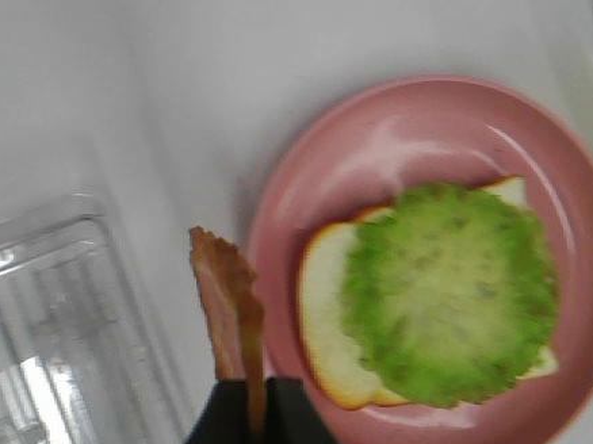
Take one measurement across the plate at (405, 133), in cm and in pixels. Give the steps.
Actual span ~ 20.2 cm
Edge pixels: (310, 129), (573, 416)
Apparent span = sqrt((573 - 310)**2 + (416 - 129)**2) = 389 px
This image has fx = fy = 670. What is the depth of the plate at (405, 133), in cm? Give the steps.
Depth = focal length * actual span / apparent span = 670 * 20.2 / 389 = 34.8 cm
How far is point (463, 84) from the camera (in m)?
0.35
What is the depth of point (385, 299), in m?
0.33
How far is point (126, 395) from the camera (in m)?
0.33
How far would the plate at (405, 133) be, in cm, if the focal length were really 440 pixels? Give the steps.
Depth = focal length * actual span / apparent span = 440 * 20.2 / 389 = 22.8 cm
